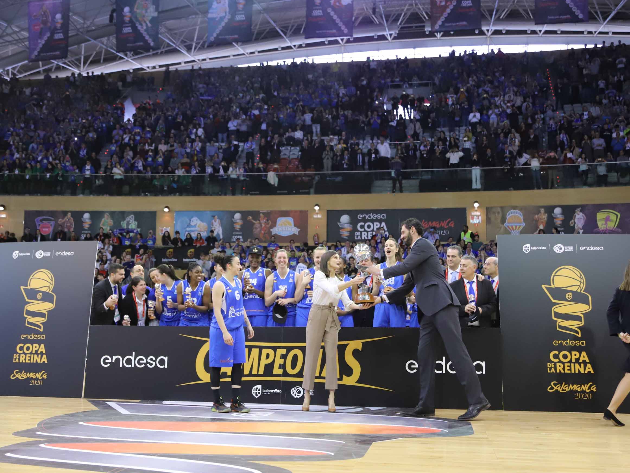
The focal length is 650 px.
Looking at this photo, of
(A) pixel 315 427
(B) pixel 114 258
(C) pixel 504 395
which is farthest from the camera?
(B) pixel 114 258

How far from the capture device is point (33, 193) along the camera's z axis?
22.7 m

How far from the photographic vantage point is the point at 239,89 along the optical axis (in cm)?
2884

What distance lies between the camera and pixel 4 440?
5.45 m

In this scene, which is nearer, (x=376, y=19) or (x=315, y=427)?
(x=315, y=427)

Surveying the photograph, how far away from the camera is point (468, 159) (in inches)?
848

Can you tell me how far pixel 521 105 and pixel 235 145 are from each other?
10.9 m

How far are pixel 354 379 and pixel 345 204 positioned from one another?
14.6m

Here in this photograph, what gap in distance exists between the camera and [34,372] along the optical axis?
29.0 ft

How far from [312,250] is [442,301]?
43.1 feet

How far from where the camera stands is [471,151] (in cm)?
2178

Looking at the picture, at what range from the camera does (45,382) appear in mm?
8754

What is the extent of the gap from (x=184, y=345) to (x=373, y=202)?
1469cm

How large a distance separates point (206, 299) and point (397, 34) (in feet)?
83.9

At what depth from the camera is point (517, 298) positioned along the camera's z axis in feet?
26.9

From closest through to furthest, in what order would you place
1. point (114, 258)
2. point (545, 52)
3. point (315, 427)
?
1. point (315, 427)
2. point (114, 258)
3. point (545, 52)

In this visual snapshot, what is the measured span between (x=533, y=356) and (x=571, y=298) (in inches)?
35.1

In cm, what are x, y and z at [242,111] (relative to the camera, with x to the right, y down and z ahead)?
(-300, -517, 2677)

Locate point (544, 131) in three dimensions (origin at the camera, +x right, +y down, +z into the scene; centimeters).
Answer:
(796, -365, 2270)

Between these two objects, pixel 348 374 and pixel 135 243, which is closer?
pixel 348 374

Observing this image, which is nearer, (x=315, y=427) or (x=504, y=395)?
(x=315, y=427)

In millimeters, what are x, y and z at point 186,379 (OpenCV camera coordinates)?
(-1688, 1880, 8450)

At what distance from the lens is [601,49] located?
2657cm
